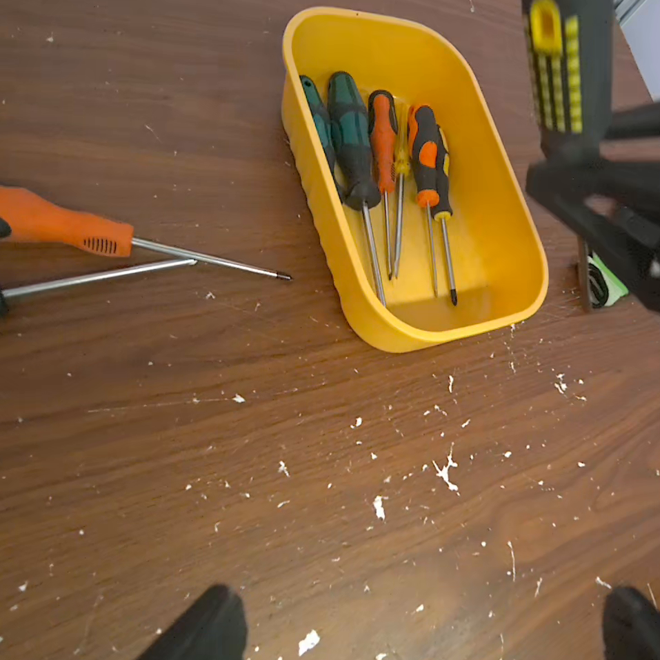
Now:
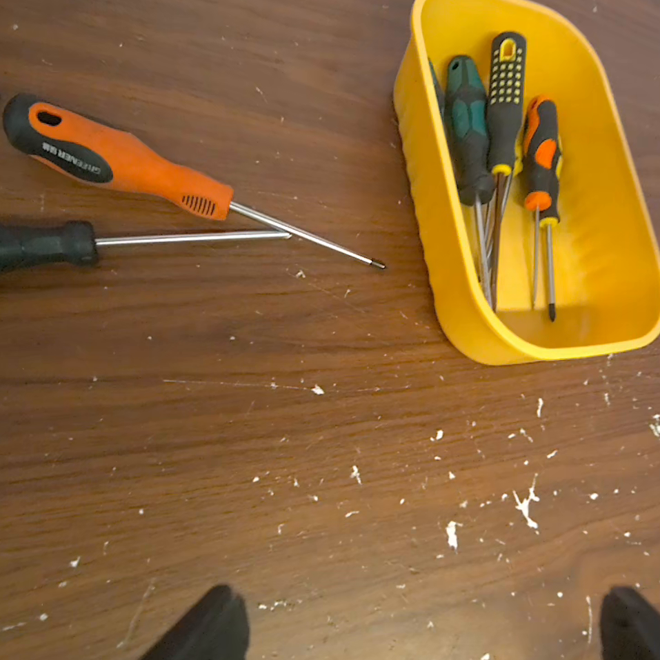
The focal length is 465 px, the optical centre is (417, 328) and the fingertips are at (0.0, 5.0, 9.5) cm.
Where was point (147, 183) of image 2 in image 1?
[46, 233]
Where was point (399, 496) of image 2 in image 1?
[326, 482]
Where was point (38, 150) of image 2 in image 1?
out of view
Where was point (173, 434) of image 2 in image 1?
[104, 459]
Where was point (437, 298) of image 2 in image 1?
[342, 300]
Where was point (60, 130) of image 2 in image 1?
out of view
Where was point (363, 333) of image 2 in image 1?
[276, 341]
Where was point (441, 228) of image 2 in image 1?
[333, 236]
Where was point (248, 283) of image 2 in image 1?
[159, 310]
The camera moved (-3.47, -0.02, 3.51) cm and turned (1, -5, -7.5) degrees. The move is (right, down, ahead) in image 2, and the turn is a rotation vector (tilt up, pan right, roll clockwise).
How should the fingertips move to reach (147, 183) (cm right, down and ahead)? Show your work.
Same point in image 1: (46, 233)
Lens distortion: small
Corrected for the turn = (46, 233) rotated by (-1, 5, 7.5) degrees = (123, 205)
Disparity in x = 123 − 147 = -24 px
Pixels from centre = 123 − 417 = -294 px
Depth = (focal length × move right − pixels from centre × move ahead) / disparity = (465 × (-3.47) − (-294) × 3.51) / (-24) = (-1613.55 − (-1031.94)) / (-24) = -581.61 / (-24) = 24.2 cm
Right of the camera ≈ -14.1 cm
Down from the camera ≈ -7.1 cm
Offset = (right, down, depth) − fingertips = (-14.1, -7.1, 24.2) − (0.0, 5.0, 9.5) = (-14.1, -12.1, 14.7) cm
Would closing now pinch that exact spot? no
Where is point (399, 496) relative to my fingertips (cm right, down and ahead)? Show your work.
Same point in image 1: (326, 482)
Lens distortion: small
Corrected for the turn = (326, 482) rotated by (-1, 5, 7.5) degrees = (347, 478)
Disparity in x = 347 − 399 = -52 px
Pixels from centre = 347 − 417 = -70 px
Depth = (focal length × move right − pixels from centre × move ahead) / disparity = (465 × (-3.47) − (-70) × 3.51) / (-52) = (-1613.55 − (-245.7)) / (-52) = -1367.85 / (-52) = 26.3 cm
Right of the camera ≈ -1.0 cm
Down from the camera ≈ 8.8 cm
Offset = (right, down, depth) − fingertips = (-1.0, 8.8, 26.3) − (0.0, 5.0, 9.5) = (-1.0, 3.8, 16.8) cm
Would closing now pinch that exact spot? no
